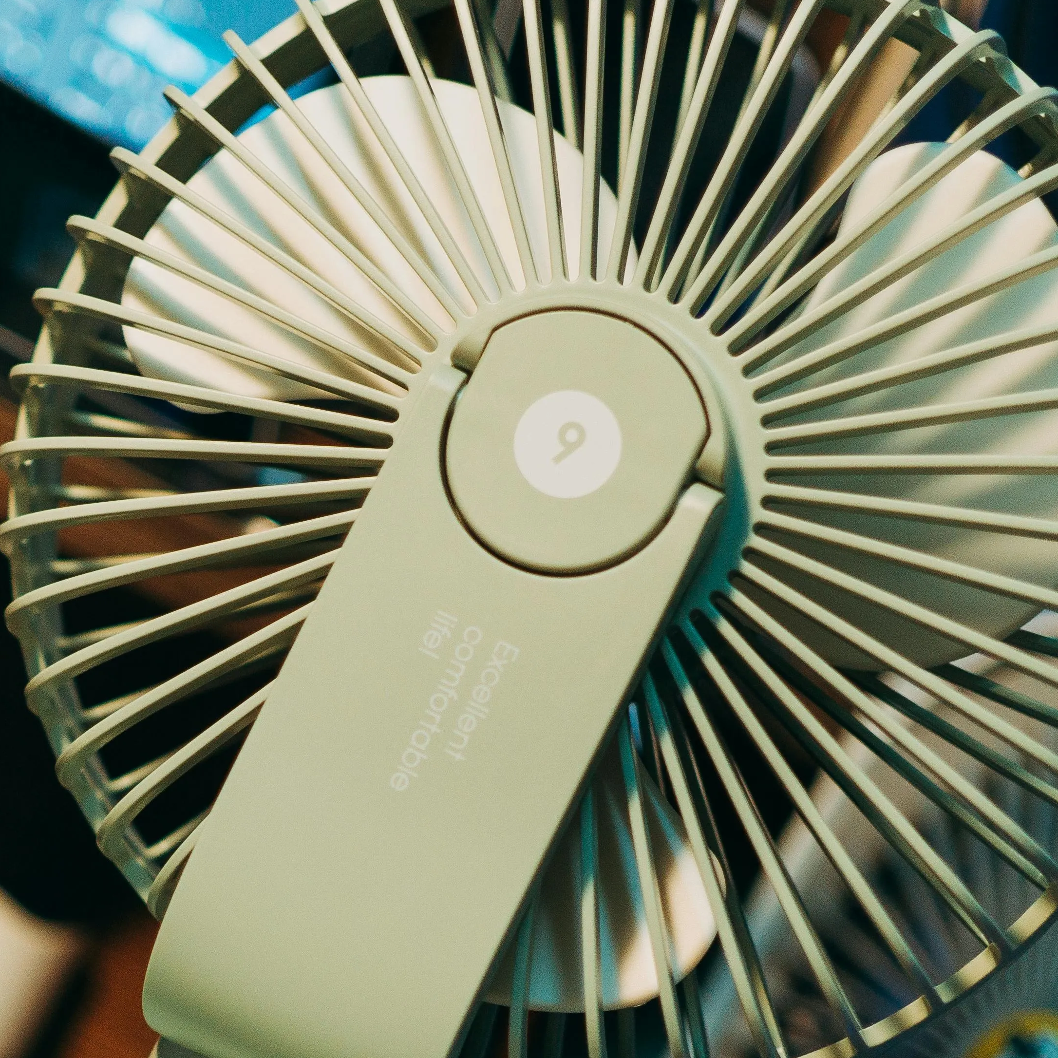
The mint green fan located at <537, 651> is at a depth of 26.0 centimeters.
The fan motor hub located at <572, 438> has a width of 3.2 centimeters.
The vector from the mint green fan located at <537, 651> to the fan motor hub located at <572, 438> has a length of 2.5 centimeters.
